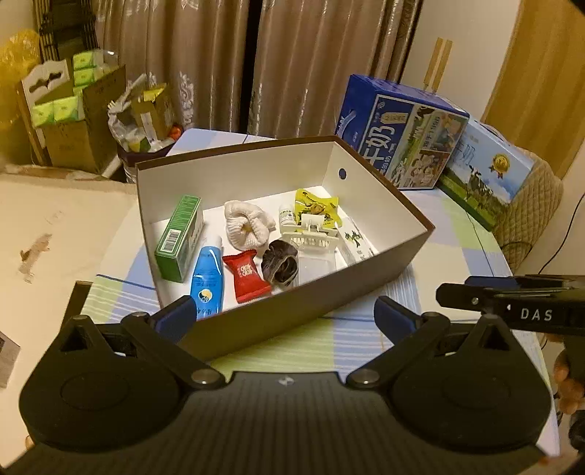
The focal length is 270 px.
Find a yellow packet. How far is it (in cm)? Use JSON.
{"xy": [316, 206], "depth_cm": 47.0}
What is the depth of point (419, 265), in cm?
44.6
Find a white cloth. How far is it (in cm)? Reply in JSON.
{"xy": [247, 228], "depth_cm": 39.0}
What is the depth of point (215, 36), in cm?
112.3
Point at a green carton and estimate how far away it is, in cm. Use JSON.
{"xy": [179, 238], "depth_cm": 33.0}
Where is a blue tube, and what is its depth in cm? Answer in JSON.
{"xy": [207, 280], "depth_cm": 34.4}
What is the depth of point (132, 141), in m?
0.904
